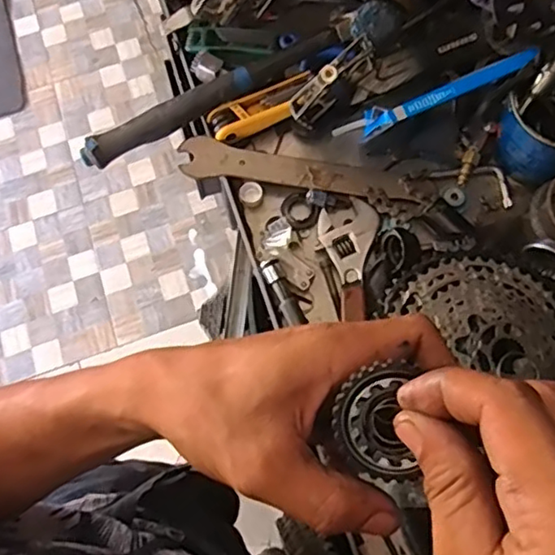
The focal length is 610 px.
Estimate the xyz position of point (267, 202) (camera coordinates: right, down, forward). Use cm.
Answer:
(-1.0, -7.8, 63.1)

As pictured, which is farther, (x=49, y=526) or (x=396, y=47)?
(x=396, y=47)

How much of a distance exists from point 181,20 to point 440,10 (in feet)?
0.94

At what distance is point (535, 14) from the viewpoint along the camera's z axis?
0.20 m

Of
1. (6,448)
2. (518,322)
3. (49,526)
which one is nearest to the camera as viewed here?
(6,448)

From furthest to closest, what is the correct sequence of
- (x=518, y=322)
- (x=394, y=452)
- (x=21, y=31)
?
1. (x=21, y=31)
2. (x=518, y=322)
3. (x=394, y=452)

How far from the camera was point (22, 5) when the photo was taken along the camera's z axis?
69.01 inches

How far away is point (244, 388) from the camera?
260 mm

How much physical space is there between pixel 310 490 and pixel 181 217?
1.34 metres

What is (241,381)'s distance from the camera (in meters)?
0.26

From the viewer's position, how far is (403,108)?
56.6 cm

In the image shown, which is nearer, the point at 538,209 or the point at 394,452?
the point at 394,452

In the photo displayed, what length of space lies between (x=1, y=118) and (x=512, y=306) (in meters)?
1.53

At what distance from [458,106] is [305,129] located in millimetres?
169

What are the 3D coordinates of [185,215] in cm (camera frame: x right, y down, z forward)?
(-23.1, -15.7, 153.6)

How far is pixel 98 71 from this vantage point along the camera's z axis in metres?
1.68

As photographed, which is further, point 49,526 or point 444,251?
point 444,251

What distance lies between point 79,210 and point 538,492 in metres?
1.53

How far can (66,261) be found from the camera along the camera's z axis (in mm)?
1540

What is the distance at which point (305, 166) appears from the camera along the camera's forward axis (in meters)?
0.62

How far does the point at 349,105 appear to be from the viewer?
0.64 metres

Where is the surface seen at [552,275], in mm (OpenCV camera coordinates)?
(265, -3, 578)

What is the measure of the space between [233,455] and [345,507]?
0.159 feet
